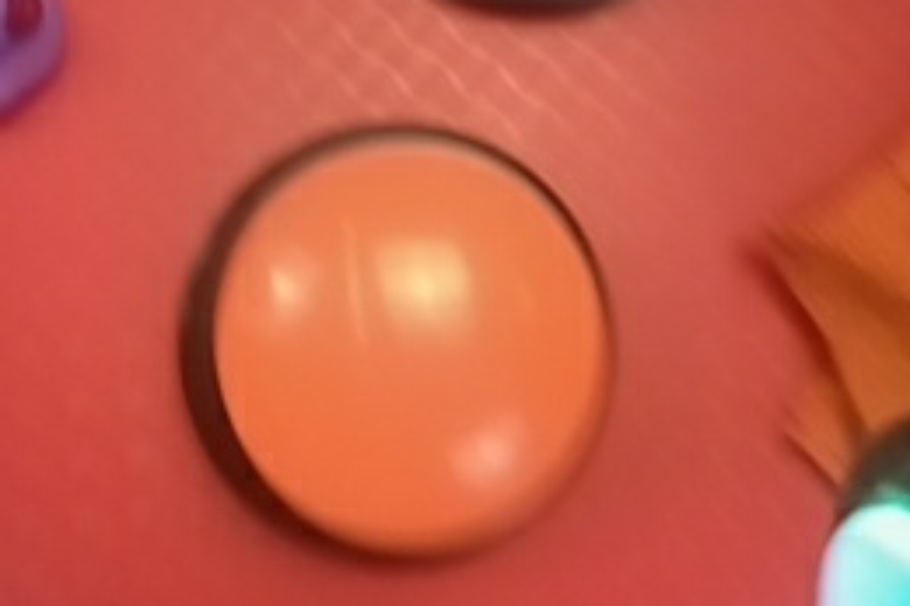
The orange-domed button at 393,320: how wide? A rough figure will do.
The orange-domed button at 393,320: about 3 inches.
